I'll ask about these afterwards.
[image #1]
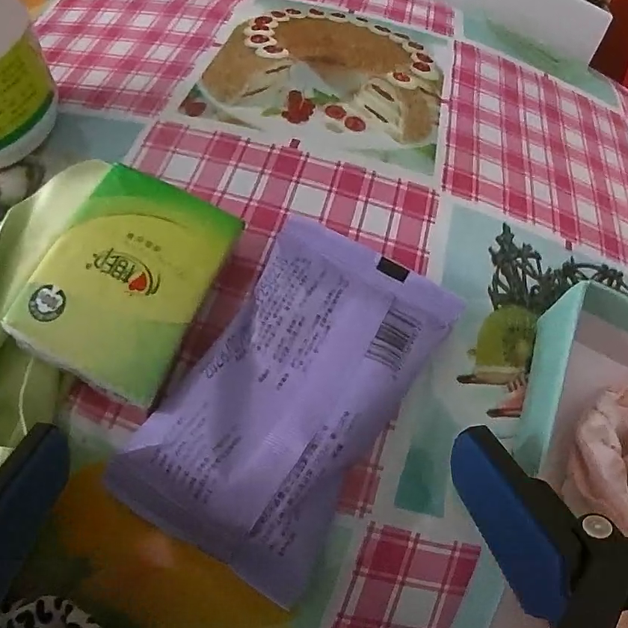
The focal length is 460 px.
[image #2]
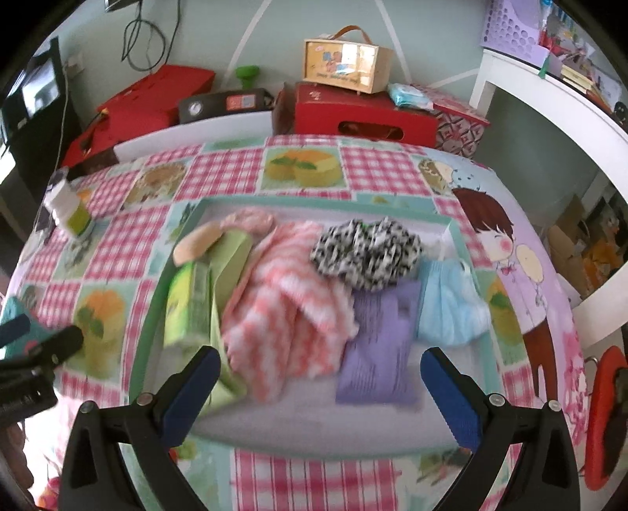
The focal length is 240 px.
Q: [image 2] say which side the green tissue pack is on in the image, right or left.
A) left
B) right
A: A
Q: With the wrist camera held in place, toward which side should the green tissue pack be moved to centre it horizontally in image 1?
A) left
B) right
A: B
